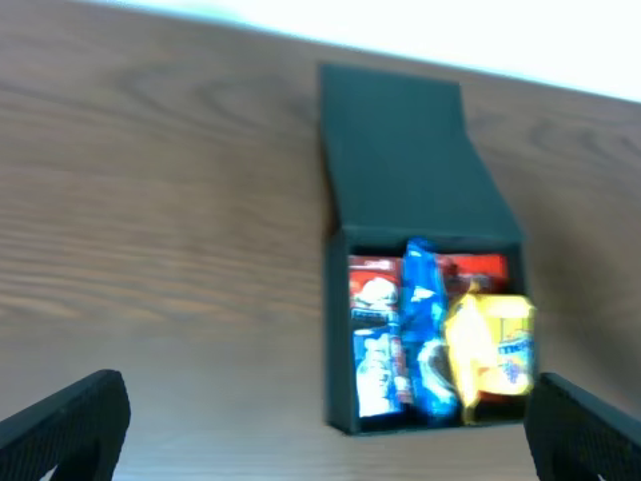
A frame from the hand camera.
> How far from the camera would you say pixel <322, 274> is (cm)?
47 cm
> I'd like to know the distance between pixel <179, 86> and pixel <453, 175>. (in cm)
32 cm
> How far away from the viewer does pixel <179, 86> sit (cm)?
48 cm
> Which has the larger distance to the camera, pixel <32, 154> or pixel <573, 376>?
pixel <573, 376>
